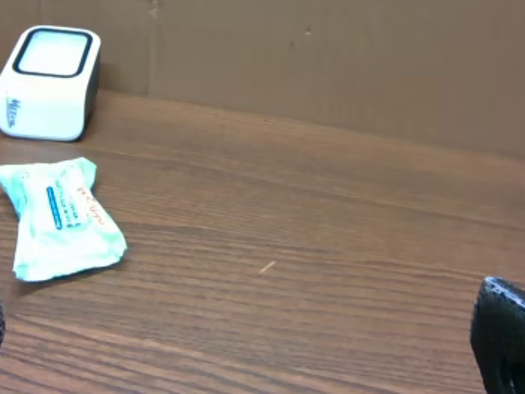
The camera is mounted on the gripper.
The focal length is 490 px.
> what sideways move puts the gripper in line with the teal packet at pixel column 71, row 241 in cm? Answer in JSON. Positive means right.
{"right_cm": -11.4}
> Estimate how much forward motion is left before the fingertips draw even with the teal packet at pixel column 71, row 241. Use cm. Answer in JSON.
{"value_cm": 19.8}
